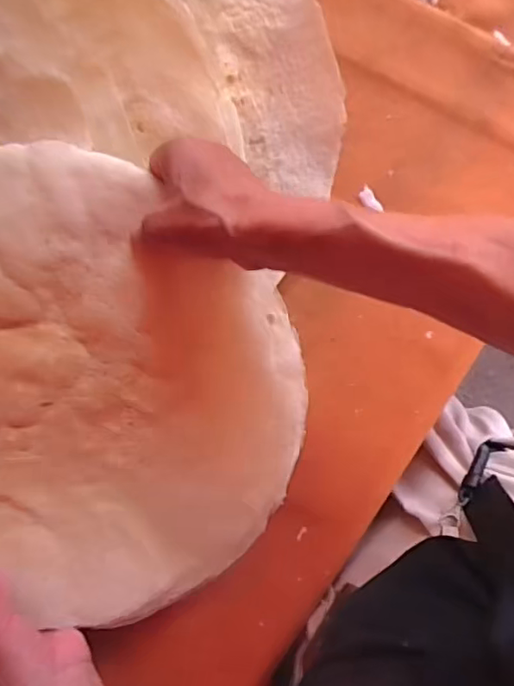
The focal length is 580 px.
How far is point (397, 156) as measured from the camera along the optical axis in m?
0.447

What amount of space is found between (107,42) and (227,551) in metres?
0.387

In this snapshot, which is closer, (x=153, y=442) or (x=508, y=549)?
(x=508, y=549)

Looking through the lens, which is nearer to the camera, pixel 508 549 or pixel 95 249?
pixel 508 549

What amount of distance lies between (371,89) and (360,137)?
3.4cm

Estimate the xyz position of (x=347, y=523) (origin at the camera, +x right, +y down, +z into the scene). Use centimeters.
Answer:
(7.2, 14.7, 45.7)

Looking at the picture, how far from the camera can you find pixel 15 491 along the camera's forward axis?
439 mm

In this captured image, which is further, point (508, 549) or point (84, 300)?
point (84, 300)

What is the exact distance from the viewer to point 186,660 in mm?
447

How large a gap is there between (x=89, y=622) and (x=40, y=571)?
57 mm

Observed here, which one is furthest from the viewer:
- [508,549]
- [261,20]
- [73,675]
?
[261,20]

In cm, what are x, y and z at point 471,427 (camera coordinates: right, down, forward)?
(19.3, 8.0, 53.0)

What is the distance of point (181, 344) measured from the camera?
0.434m

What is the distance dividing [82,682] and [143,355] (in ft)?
0.787

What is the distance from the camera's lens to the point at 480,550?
1.114 ft

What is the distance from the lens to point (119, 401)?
442mm

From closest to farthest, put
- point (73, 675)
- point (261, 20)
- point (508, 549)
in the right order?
point (508, 549) < point (73, 675) < point (261, 20)

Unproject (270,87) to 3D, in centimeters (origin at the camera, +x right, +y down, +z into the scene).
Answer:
(0.8, -18.3, 44.6)

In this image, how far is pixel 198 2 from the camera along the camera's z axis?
0.441 meters

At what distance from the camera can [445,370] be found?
44.2cm

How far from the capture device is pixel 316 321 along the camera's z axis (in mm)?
448

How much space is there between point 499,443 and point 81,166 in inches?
15.43

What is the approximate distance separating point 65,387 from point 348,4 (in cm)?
34.6
